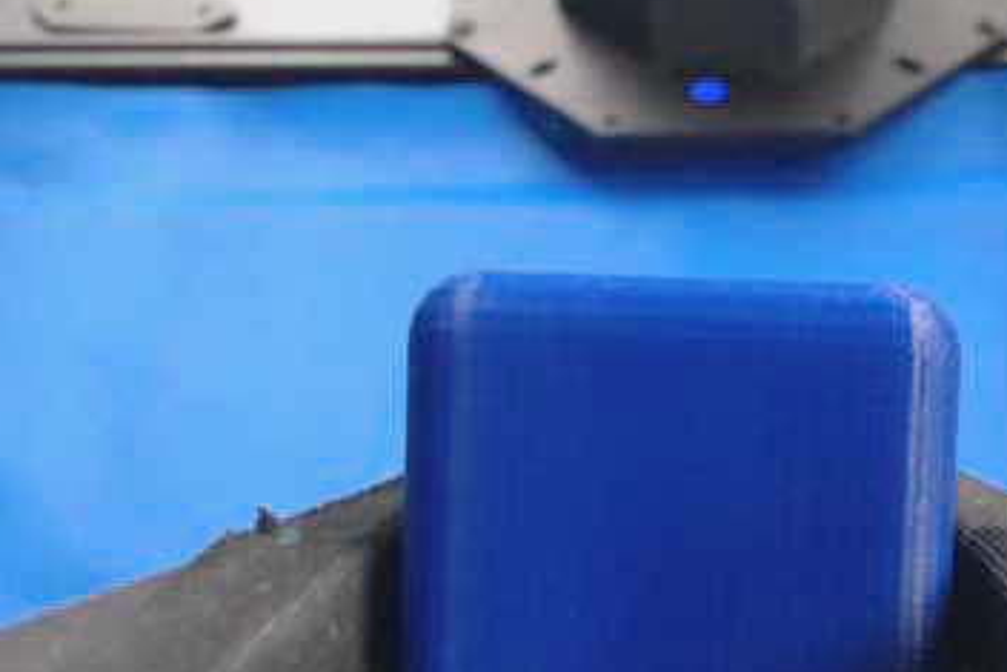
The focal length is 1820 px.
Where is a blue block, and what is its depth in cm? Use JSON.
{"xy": [676, 547], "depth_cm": 13.7}
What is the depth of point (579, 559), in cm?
13.7
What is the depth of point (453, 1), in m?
0.604
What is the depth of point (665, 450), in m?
0.136
